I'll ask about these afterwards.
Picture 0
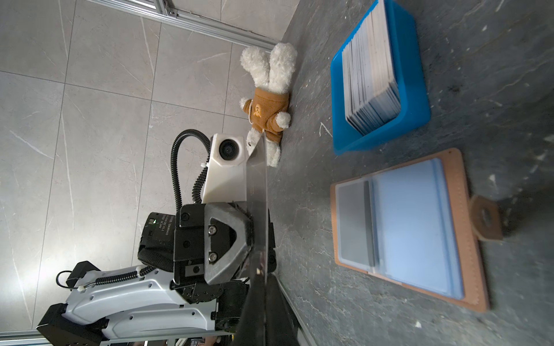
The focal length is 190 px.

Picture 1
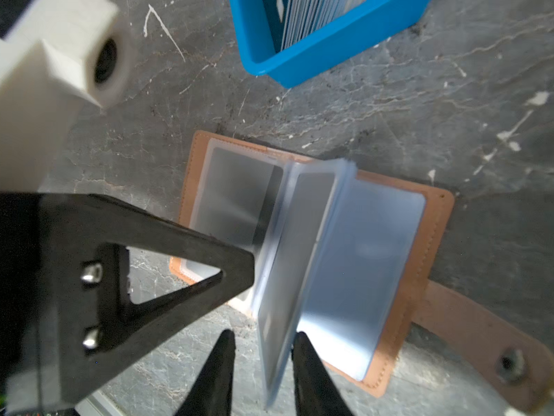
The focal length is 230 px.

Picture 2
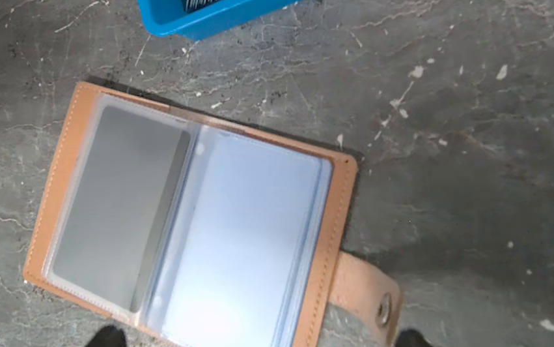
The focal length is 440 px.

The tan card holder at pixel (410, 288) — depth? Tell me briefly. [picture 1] That's 11.8cm.
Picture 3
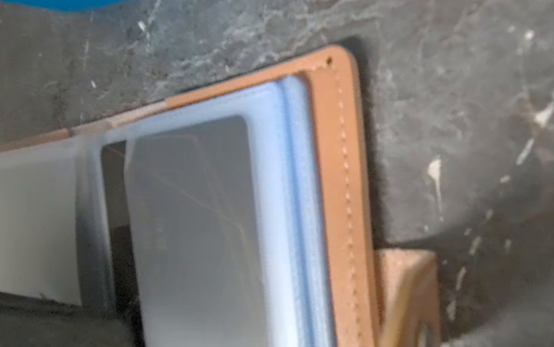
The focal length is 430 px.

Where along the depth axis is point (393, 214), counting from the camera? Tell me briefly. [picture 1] Depth: 12.1cm.
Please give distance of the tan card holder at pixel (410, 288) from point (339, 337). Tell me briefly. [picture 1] It comes to 4.4cm.
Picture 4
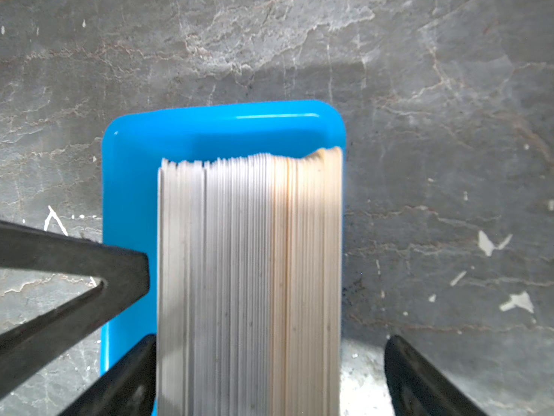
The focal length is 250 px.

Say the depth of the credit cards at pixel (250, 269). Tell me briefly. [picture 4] It's 7.8cm away.
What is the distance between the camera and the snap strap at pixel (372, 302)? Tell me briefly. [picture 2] Its depth is about 20.4cm.
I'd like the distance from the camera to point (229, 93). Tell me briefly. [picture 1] Looks like 16.6cm.
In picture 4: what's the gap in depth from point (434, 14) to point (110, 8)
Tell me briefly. Approximately 4.2cm.
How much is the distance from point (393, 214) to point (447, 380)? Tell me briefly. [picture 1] The distance is about 8.0cm.
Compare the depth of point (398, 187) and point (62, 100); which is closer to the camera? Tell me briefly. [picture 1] That's point (62, 100).
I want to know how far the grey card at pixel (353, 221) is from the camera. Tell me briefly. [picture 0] Close to 23.5cm.
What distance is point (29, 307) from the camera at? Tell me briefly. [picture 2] About 24.7cm.
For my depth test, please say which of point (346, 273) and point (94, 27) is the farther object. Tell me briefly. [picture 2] That's point (94, 27).
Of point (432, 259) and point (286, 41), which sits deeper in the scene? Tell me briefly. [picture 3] Farther: point (286, 41)
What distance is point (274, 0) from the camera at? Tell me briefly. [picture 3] Looks like 11.2cm.
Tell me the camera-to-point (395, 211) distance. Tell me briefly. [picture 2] Estimated at 21.0cm.
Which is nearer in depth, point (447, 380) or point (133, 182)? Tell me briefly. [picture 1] Point (447, 380) sits closer.
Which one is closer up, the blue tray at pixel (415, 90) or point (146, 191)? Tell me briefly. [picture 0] That's the blue tray at pixel (415, 90).
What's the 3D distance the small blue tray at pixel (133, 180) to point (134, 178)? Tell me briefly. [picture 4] Estimated: 0.1cm.
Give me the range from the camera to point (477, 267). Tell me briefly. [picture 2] Estimated at 20.2cm.
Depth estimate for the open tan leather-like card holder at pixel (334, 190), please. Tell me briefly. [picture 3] Maybe 9.4cm.
